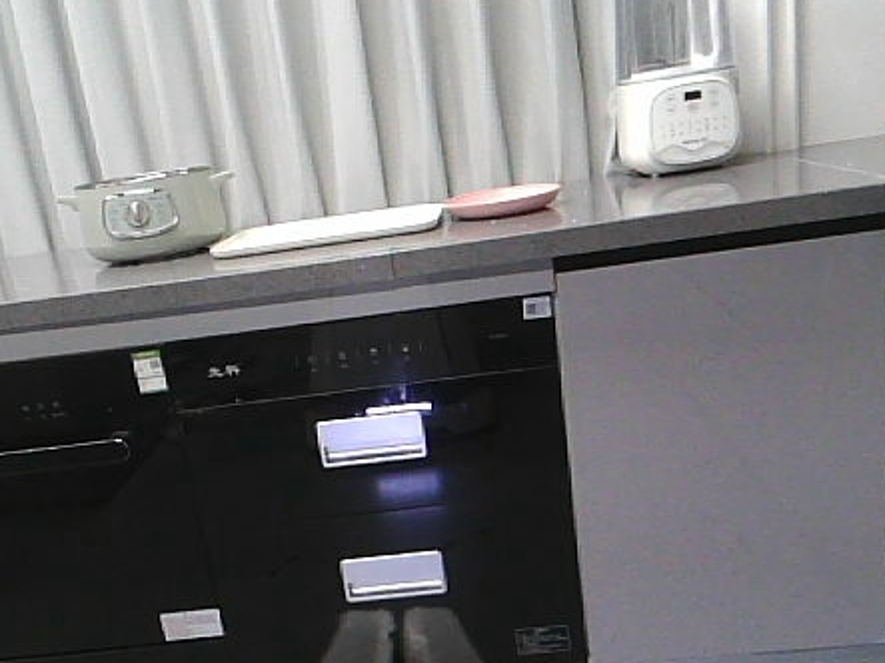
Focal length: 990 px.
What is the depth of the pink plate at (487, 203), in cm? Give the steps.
Real size ≈ 17.5 cm
Opposite edges: (446, 208), (555, 195)
Size in the image = √((555 - 446)² + (208 - 195)²) = 110 px
Depth = focal length × real size / size in the image = 990 × 17.5 / 110 = 157.5 cm
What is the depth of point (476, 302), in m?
1.43
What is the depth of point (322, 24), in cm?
189.6
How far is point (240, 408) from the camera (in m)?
1.51
